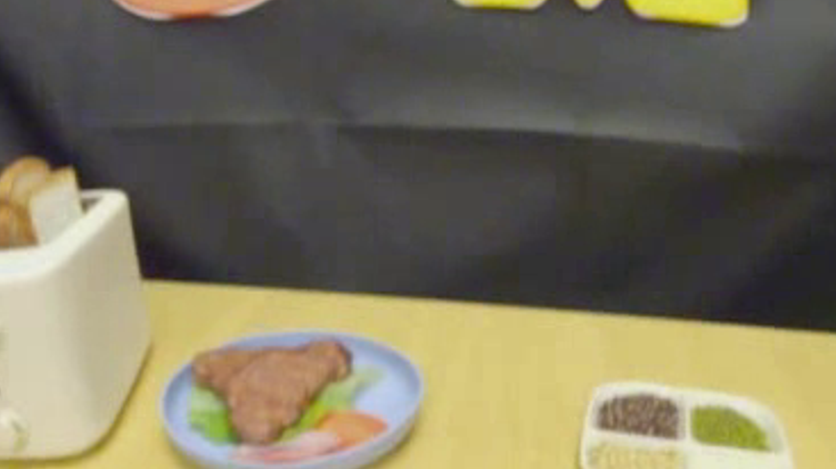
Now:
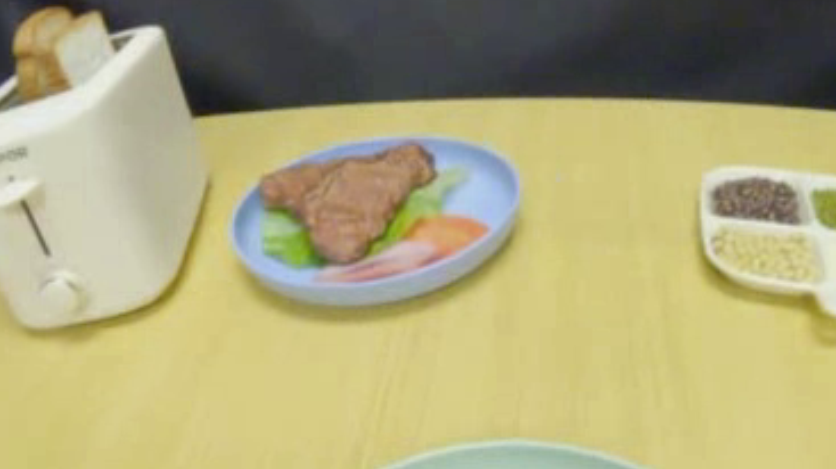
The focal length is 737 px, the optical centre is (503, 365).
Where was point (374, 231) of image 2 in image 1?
[287, 418]
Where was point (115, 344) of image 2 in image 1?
out of view
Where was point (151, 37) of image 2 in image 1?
[116, 202]
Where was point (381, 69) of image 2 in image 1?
[322, 255]
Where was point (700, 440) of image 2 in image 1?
out of view
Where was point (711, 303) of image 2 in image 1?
out of view
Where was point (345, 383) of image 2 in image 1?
out of view
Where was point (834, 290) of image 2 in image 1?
out of view
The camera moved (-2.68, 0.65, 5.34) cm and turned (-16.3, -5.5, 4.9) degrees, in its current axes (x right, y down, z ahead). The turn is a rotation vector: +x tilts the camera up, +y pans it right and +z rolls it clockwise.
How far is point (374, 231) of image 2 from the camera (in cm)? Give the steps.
Match in image 1: (287, 418)
Lens distortion: too large to triangulate
Estimated depth ≈ 48.4 cm
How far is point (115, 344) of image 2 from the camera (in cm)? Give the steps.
Match in image 1: out of view, so can't triangulate
Estimated depth ≈ 43.2 cm
